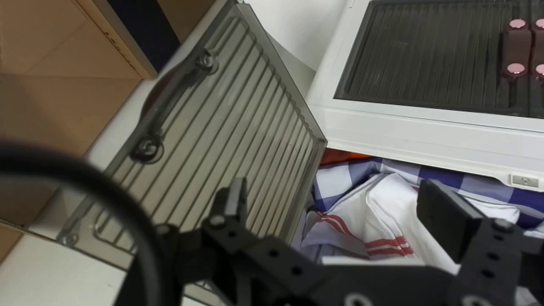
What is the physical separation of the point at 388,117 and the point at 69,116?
0.981m

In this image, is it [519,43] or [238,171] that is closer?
[238,171]

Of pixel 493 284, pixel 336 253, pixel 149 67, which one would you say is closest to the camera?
pixel 493 284

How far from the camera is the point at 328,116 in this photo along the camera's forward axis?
0.381 meters

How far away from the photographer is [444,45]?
0.391 meters

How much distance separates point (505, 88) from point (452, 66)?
0.061 m

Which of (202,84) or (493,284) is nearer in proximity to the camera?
(493,284)

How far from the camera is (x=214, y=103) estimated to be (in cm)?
23.3

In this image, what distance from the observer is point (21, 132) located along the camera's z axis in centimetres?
86.5

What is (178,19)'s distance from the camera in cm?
120.7

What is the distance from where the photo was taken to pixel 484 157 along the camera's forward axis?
29.5 centimetres

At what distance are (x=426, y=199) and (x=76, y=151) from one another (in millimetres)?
1106

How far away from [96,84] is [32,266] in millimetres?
561

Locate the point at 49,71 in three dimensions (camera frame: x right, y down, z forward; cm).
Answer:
(-63.1, -23.4, 88.2)

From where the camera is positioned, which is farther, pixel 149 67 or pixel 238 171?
pixel 149 67

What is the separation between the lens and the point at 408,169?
37.2cm

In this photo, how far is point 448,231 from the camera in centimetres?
13.4

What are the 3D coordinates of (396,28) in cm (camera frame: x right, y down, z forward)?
(17.3, -17.5, 43.4)

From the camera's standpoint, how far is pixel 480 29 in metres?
0.387

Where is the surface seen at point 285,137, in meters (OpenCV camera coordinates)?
(0.013, -0.016, 0.309)

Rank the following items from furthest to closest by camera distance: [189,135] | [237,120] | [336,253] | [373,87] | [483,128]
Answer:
1. [336,253]
2. [373,87]
3. [483,128]
4. [237,120]
5. [189,135]

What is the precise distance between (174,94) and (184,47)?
120.0 centimetres

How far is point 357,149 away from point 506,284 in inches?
10.94
